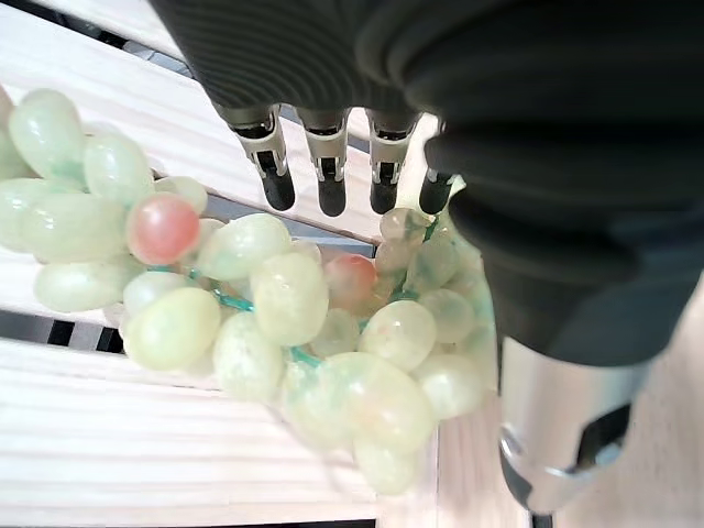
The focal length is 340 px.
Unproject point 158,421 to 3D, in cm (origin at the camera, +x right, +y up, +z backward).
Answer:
(-8.7, -6.0, -15.0)

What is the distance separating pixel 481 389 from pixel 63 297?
0.149m

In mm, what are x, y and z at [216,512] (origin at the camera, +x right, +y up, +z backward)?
(-63, -101, -153)

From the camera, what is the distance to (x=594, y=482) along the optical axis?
126 mm

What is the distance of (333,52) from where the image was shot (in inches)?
2.53

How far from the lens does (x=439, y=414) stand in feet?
0.378

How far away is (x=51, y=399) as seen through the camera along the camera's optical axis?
13.7cm

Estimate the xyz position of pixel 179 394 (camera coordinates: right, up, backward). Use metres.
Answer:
(-0.080, -0.050, -0.155)

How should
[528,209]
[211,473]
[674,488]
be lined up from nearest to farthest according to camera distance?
1. [528,209]
2. [674,488]
3. [211,473]

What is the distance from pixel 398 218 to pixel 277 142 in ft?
0.213

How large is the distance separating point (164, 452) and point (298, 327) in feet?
0.313

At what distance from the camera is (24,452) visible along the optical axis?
0.130 metres

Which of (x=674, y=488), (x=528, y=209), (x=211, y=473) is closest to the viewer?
(x=528, y=209)

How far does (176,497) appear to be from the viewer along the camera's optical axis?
14.8cm

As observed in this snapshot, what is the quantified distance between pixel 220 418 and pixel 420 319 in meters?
0.107

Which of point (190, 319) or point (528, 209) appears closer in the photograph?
point (528, 209)

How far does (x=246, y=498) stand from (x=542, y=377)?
0.494ft

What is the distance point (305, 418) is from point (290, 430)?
0.069m

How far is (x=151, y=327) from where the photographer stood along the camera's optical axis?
0.105 metres

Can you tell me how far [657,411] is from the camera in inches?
4.53

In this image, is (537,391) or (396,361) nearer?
(537,391)

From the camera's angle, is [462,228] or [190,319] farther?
[190,319]

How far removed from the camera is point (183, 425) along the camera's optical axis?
0.504 ft
